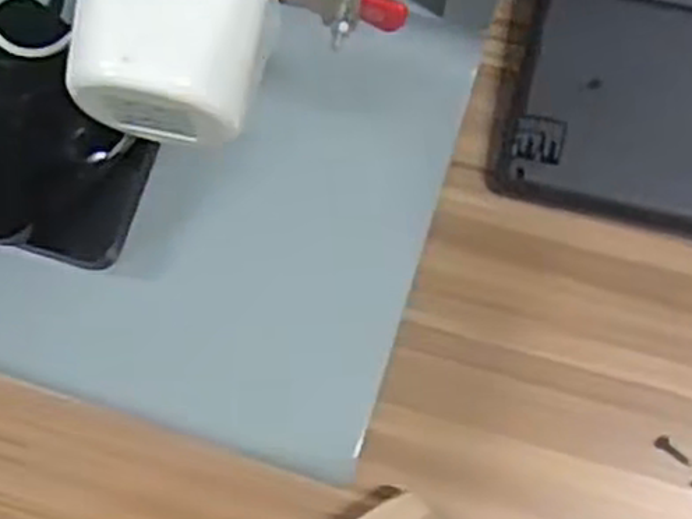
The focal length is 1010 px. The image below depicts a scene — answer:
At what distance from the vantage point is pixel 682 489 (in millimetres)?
557

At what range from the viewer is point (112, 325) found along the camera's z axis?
0.522 meters

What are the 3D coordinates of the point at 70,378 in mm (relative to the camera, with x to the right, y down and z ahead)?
(-150, 65, 539)

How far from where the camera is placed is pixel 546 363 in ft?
1.876

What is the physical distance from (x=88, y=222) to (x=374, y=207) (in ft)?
0.475

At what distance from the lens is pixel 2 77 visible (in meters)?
0.506

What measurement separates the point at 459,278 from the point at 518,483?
116 mm

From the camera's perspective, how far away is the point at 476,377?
0.568 metres

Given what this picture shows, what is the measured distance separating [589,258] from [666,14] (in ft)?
0.473

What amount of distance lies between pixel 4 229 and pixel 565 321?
0.307 m

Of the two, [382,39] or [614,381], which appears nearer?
[382,39]

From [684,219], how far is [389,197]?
0.581 ft

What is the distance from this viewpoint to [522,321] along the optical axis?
0.574 m

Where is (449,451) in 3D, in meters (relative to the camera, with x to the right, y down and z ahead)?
(0.056, 0.104, 0.557)

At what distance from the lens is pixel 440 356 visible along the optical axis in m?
0.566

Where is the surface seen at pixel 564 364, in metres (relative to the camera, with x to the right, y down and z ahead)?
(0.121, 0.058, 0.572)

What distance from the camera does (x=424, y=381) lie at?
562mm

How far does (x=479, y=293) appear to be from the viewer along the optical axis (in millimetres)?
574

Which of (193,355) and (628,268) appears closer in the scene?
(193,355)

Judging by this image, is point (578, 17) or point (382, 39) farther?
point (578, 17)

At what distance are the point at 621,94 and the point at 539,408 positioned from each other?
18.2cm
